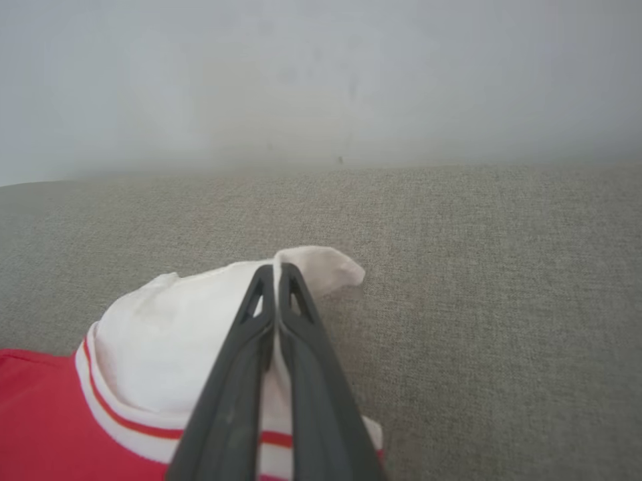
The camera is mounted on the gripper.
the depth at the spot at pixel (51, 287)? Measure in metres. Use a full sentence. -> The image puts the spot at pixel (51, 287) at a depth of 0.18 m.
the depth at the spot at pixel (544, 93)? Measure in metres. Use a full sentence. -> The image puts the spot at pixel (544, 93) at a depth of 0.29 m.
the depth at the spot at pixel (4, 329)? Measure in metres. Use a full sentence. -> The image puts the spot at pixel (4, 329) at a depth of 0.16 m.
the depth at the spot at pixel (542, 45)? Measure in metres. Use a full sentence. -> The image puts the spot at pixel (542, 45) at a depth of 0.27 m.
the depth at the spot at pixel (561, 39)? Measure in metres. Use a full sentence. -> The image puts the spot at pixel (561, 39) at a depth of 0.26 m.
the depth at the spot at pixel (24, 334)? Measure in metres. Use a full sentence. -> The image puts the spot at pixel (24, 334) at a depth of 0.16 m.
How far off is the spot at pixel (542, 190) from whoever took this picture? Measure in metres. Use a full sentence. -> In camera coordinates, the spot at pixel (542, 190) has a depth of 0.18 m.
